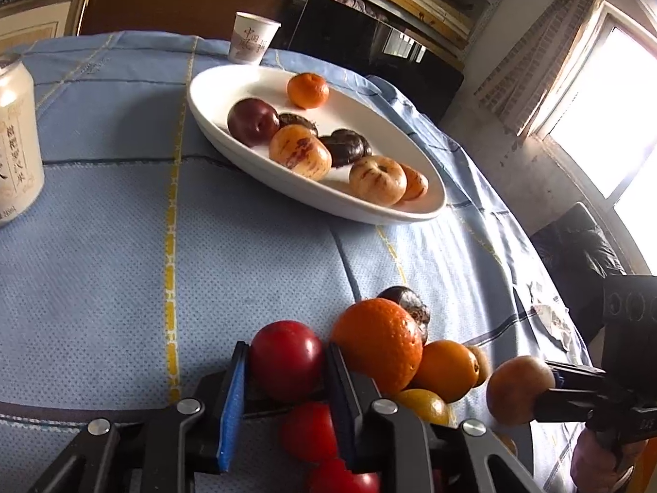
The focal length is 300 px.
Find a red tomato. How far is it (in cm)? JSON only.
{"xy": [285, 350], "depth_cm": 10.9}
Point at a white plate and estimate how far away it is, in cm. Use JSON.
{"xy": [215, 90], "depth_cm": 23.4}
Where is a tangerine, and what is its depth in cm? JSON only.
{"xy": [377, 337], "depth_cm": 11.8}
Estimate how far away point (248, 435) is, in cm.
11.3
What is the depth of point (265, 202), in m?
0.197
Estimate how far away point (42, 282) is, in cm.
11.2
